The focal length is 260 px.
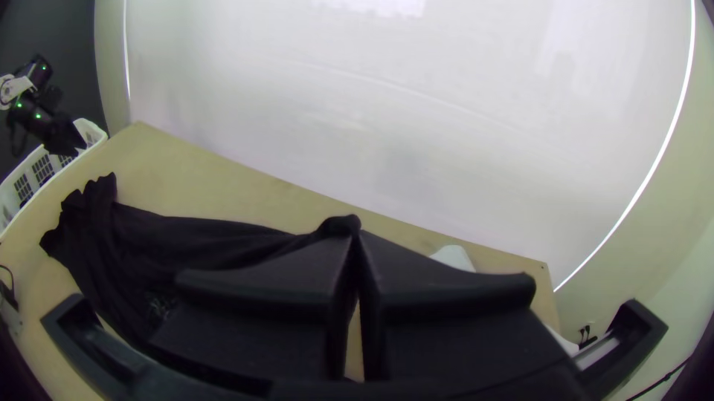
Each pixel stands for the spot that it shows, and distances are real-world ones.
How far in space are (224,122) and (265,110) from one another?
0.529 ft

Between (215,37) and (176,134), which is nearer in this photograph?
(215,37)

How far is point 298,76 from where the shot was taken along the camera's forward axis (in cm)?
52.0

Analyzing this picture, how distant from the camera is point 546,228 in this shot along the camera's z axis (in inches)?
20.81

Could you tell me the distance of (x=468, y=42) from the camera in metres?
0.394

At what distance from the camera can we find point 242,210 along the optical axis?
0.429 meters

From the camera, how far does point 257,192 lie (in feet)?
1.562

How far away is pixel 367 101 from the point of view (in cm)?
50.9

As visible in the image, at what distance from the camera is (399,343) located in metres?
0.034

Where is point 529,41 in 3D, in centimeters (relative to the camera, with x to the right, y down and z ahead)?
(31.9, -24.0, 35.1)

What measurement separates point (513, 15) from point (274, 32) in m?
0.486

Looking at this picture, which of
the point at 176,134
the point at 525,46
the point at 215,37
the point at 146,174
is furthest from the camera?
the point at 176,134

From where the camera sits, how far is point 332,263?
0.062 m

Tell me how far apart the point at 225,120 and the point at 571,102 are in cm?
84.9

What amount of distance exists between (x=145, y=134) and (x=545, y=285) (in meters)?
1.080

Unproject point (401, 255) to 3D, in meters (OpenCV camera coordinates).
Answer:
(0.012, 0.023, 0.066)

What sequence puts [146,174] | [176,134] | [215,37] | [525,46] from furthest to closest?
[176,134]
[215,37]
[146,174]
[525,46]

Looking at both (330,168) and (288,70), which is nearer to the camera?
(288,70)

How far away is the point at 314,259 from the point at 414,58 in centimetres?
45.9

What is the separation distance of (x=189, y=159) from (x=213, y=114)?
0.191 metres

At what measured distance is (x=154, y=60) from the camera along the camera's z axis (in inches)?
23.83

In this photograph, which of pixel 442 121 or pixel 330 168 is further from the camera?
pixel 330 168

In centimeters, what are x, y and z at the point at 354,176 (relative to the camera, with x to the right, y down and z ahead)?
(-0.8, 1.4, 61.1)
